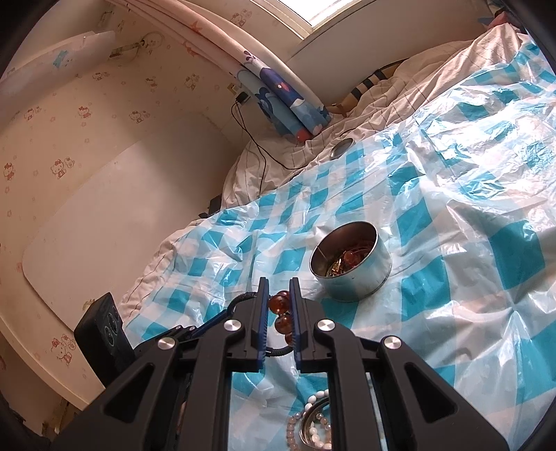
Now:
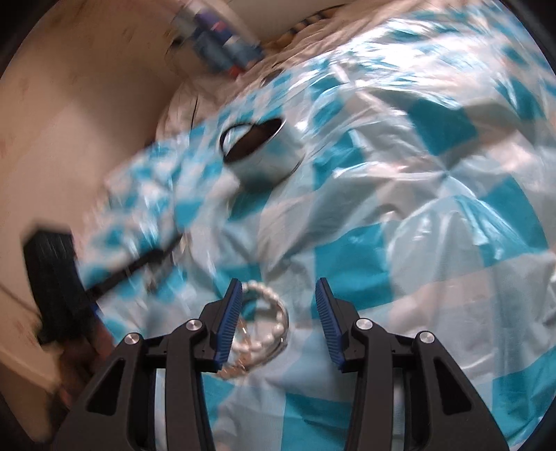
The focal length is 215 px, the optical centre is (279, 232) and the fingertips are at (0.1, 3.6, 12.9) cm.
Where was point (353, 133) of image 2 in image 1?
[443, 264]
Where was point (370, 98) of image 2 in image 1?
[458, 216]
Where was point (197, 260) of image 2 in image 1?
[280, 362]
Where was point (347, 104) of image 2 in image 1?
[436, 219]
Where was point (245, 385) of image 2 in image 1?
out of view
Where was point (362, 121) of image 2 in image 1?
[450, 248]
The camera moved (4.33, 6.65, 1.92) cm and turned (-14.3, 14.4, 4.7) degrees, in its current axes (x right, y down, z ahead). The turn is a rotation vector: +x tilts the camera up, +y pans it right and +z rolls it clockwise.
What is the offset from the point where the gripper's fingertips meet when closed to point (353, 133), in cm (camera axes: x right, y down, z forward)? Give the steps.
Same point in image 1: (443, 264)
Lens distortion: too large to triangulate
Depth by eye ~ 17.8 cm
Right of the camera ~ 7.0 cm
Down from the camera ~ -9.5 cm
Offset = (right, down, depth) - fingertips = (7.0, -9.5, 17.8) - (0.1, 3.6, 12.9) = (6.9, -13.1, 4.9) cm
Between the fingers? no
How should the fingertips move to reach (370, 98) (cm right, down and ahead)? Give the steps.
Same point in image 1: (458, 216)
Lens distortion: too large to triangulate
Depth by eye ~ 18.0 cm
Right of the camera ~ 9.8 cm
Down from the camera ~ -14.4 cm
Offset = (right, down, depth) - fingertips = (9.8, -14.4, 18.0) - (0.1, 3.6, 12.9) = (9.7, -18.0, 5.1) cm
Between the fingers? no
